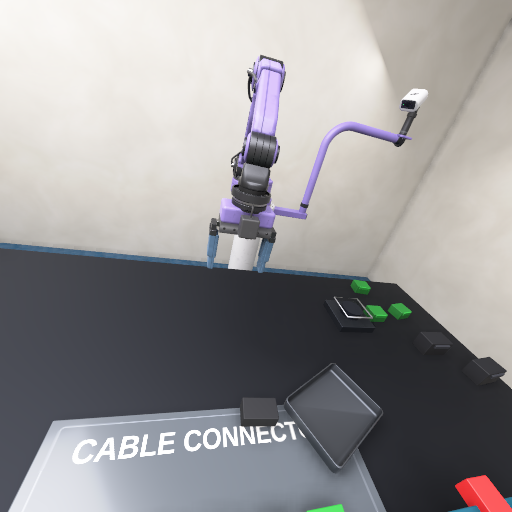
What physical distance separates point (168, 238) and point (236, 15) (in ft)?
5.298

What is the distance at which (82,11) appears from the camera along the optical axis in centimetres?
131.3

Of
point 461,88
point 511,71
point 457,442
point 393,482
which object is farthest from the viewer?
point 461,88

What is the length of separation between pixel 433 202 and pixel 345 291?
176.7 cm

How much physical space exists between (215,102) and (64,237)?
161.9cm

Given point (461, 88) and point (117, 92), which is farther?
point (461, 88)

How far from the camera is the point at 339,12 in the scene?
150.6 centimetres

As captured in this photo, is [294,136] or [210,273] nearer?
[210,273]

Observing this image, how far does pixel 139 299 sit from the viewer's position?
0.687m

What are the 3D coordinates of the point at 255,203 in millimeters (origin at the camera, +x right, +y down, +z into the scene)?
(-1, -87, 387)

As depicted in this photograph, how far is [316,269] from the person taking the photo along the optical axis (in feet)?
8.495

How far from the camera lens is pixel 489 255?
5.464 feet

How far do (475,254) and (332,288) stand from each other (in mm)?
1532

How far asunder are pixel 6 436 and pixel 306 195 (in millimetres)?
1044

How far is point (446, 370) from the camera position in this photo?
71.9cm

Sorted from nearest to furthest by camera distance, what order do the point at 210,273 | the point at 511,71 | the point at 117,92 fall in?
1. the point at 210,273
2. the point at 117,92
3. the point at 511,71

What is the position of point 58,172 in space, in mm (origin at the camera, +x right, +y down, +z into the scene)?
(-1425, -602, 1691)

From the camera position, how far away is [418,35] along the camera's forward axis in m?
1.643

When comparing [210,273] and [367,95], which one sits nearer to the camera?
[210,273]

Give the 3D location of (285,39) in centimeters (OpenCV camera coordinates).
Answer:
(19.2, -141.2, 152.9)

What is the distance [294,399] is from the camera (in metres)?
0.515

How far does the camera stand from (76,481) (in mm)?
340

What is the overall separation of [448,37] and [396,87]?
43.0cm
